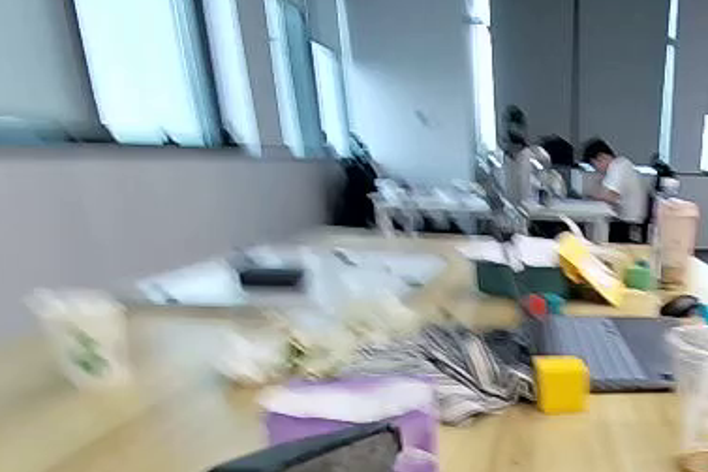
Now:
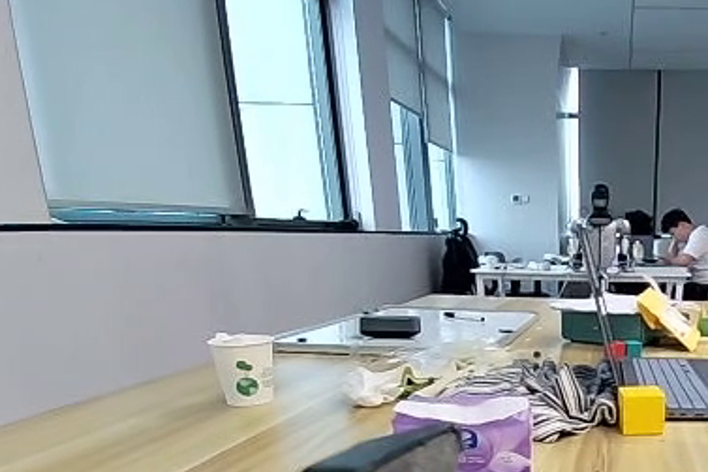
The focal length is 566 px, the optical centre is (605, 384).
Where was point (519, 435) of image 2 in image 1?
[422, 430]
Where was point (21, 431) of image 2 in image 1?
out of view
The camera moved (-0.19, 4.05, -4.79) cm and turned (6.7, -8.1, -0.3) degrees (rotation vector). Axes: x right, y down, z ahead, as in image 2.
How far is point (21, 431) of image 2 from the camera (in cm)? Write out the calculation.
Same point in image 1: out of view, so can't triangulate
Depth by eye ~ 56.0 cm
